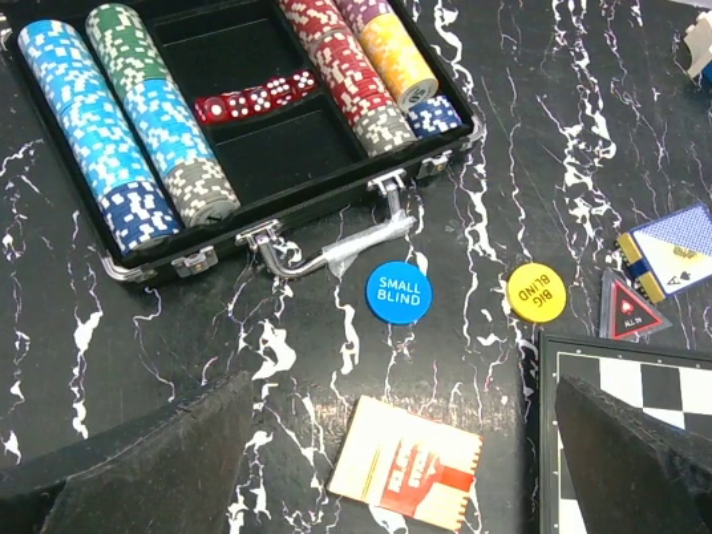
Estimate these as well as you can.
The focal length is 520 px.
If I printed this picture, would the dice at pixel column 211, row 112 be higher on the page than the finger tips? Yes.
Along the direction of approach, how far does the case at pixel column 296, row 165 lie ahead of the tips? 273 millimeters from the fingertips.
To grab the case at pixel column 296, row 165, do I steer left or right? The case at pixel column 296, row 165? left.
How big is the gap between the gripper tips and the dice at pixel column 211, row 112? 322 millimeters.
